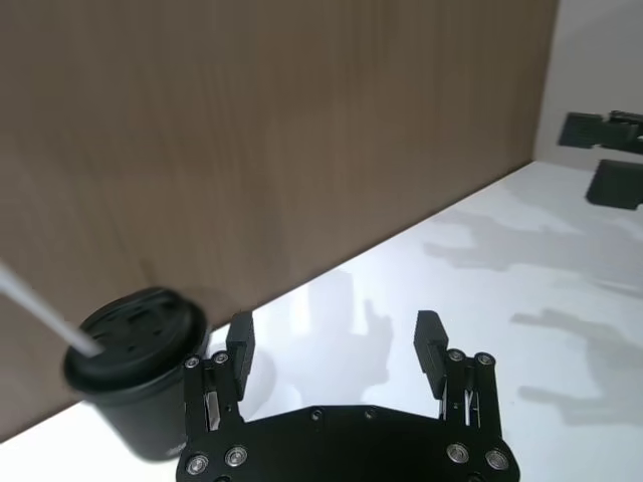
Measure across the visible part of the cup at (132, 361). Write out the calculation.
True size: about 9.2 cm
Edge pixels: (116, 432), (150, 288)
Apparent size = sqrt((150 - 116)^2 + (432 - 288)^2) = 148 px
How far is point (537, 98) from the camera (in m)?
0.686
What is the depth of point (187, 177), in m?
0.329
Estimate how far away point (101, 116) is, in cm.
27.2
